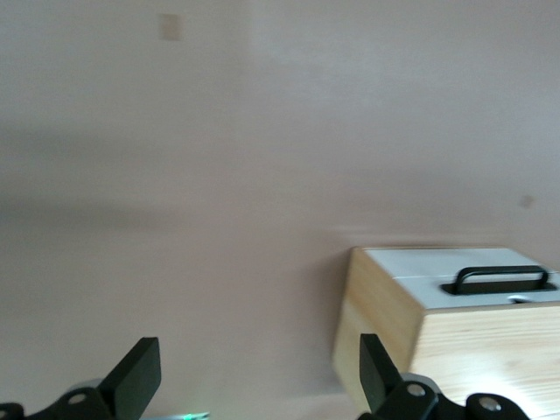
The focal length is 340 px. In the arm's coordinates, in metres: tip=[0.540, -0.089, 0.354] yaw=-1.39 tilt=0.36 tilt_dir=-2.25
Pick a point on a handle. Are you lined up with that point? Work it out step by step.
Handle: pixel (458, 288)
Going straight down, the gripper lands at: (214, 172)
Offset right in the image: about 0.304 m
Offset up in the image: about -0.147 m
Image right, in the arm's axes = (cos(yaw), sin(yaw)) = (cos(-1.39), sin(-1.39)) = (0.180, -0.984)
Image up, in the arm's axes = (-sin(yaw), cos(yaw)) = (0.984, 0.180)
Move = offset right * image right + offset up * image up = 0.304 * (0.180, -0.984) + (-0.147) * (0.984, 0.180) = (-0.090, -0.326) m
Goal = tip + move = (0.540, -0.089) + (-0.090, -0.326) = (0.450, -0.415) m
Length of the move = sqrt((-0.090)^2 + (-0.326)^2) = 0.338 m
Lined up (within 0.02 m)? 0.338 >= 0.02, so no
